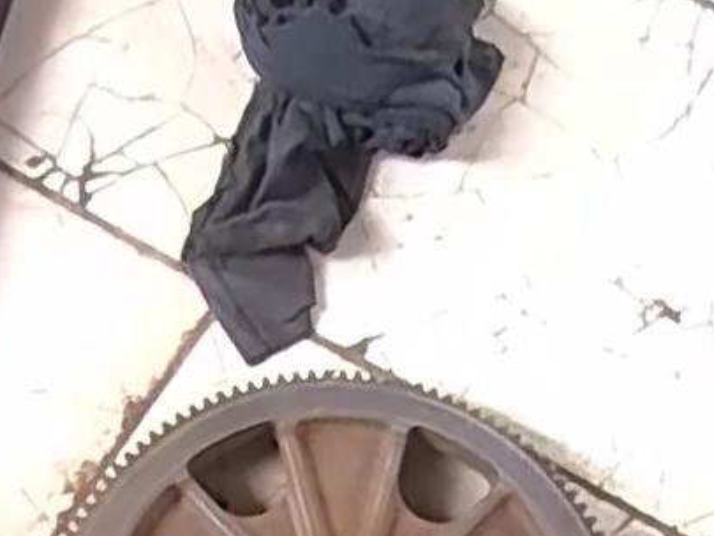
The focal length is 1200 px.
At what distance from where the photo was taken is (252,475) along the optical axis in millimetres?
718

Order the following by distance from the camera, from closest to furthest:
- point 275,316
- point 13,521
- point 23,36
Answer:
1. point 13,521
2. point 275,316
3. point 23,36

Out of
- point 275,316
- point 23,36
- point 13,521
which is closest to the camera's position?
point 13,521

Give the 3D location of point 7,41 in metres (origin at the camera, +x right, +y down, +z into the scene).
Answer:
(-0.245, -0.159, 0.851)

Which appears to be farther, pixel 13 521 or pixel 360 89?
pixel 360 89

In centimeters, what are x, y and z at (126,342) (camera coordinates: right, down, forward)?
(-14.8, 4.8, 76.3)

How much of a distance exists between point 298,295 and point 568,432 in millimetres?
193

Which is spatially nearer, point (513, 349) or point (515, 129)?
point (513, 349)

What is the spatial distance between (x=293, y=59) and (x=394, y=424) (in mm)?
267

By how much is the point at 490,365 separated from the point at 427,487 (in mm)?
115

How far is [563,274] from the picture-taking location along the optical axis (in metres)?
0.81

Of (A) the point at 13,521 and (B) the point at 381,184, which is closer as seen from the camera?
(A) the point at 13,521

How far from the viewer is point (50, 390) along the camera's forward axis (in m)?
0.75

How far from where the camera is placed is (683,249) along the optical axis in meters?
0.82

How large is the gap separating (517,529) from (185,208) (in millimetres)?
305

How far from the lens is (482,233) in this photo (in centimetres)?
82.4

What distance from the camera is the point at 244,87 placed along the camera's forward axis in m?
0.86

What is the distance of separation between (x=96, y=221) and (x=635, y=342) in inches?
14.46

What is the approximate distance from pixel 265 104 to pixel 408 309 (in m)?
0.17

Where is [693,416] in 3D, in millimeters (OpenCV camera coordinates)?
(215, 95, 769)

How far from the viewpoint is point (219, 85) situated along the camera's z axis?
2.840ft

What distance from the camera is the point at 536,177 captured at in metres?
0.85

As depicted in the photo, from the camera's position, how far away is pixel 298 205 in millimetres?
774
